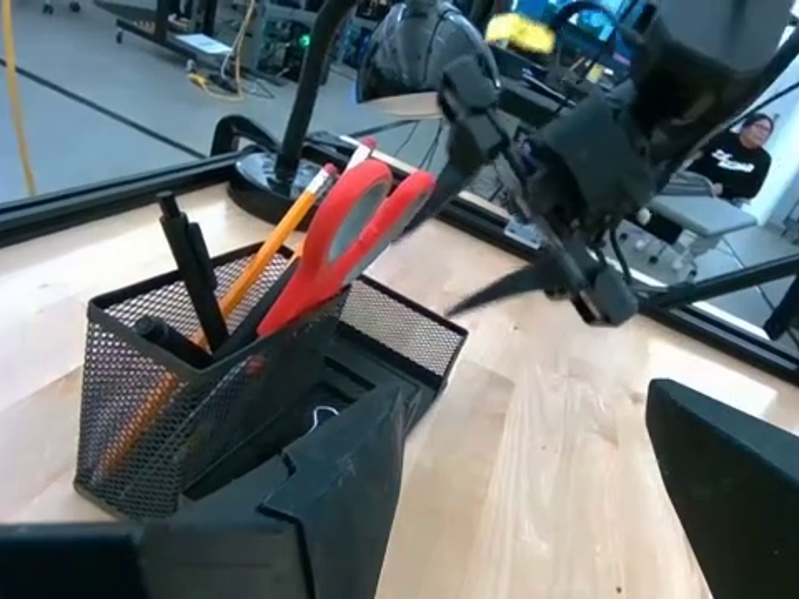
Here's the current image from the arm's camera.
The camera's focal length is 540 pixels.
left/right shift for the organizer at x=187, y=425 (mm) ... left: 121
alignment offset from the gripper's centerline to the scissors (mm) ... left: 54, then up: 16
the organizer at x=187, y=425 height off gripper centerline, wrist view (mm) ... down: 59
